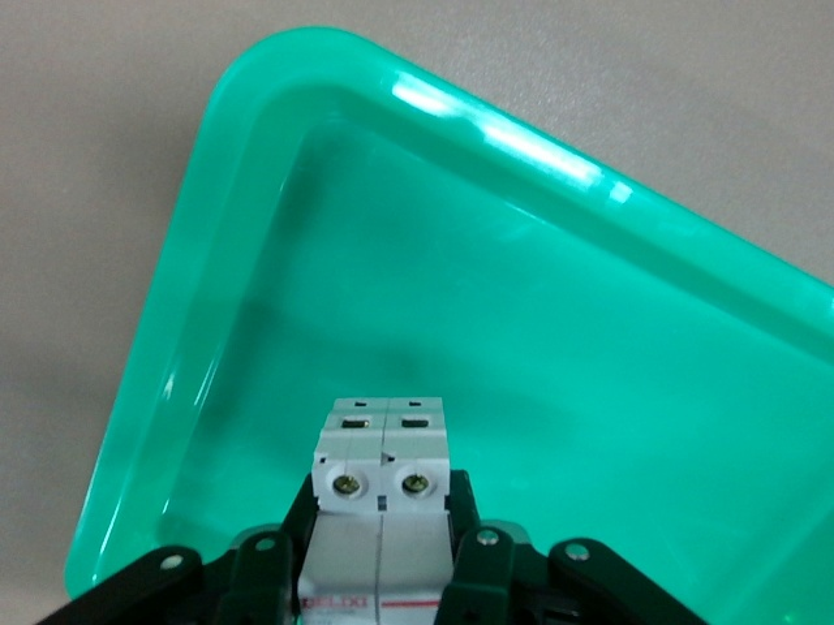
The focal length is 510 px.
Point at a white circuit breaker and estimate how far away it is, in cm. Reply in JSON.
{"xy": [378, 563], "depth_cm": 11.4}
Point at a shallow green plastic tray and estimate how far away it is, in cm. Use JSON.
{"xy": [383, 237], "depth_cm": 18.6}
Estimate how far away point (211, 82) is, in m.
0.168
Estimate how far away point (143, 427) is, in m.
0.186
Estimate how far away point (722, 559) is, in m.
0.241
